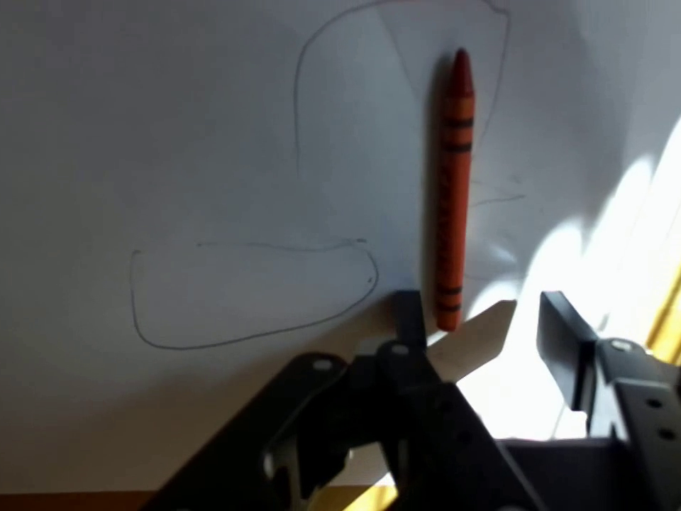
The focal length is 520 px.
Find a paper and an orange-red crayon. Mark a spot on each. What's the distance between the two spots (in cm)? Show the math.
Paper: pixel (179, 155), depth ≈ 13.0 cm
Orange-red crayon: pixel (457, 121), depth ≈ 13.6 cm
Gap across the image ≈ 7.1 cm
Depth gap = 13.6 − 13.0 = 0.6 cm
Straight-line distance = √(gap across the image² + depth gap²) = √(7.1² + 0.6²) = 7.1 cm
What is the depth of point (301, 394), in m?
0.107
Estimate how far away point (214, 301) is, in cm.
15.1
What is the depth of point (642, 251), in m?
0.176
